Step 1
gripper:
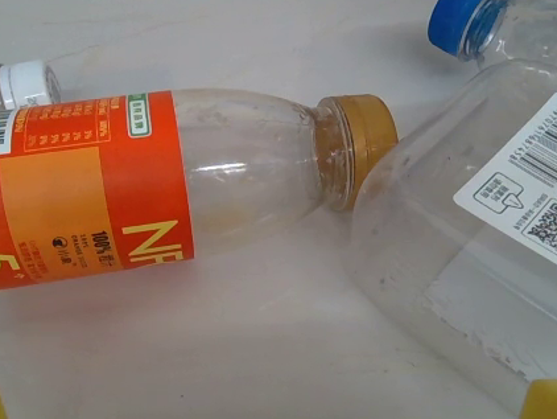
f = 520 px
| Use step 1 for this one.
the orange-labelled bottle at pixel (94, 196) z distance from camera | 15cm |
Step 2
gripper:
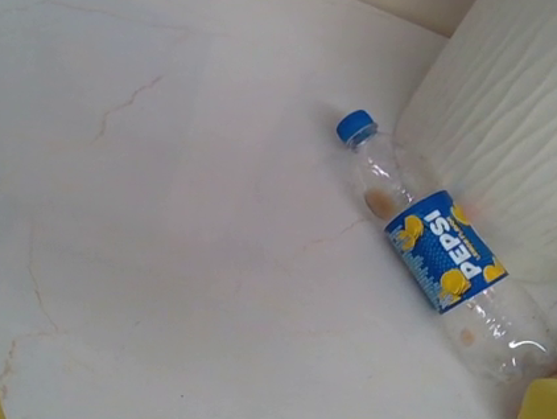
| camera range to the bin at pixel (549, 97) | 32cm |
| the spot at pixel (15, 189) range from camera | 35cm |
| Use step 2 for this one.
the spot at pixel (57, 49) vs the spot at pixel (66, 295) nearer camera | The spot at pixel (66, 295) |
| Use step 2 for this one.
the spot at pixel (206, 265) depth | 36cm |
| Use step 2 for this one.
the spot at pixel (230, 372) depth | 33cm |
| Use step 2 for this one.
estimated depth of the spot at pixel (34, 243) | 33cm |
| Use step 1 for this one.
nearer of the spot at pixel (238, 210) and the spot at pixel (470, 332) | The spot at pixel (470, 332) |
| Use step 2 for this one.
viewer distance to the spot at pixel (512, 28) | 34cm |
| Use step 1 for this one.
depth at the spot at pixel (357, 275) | 18cm |
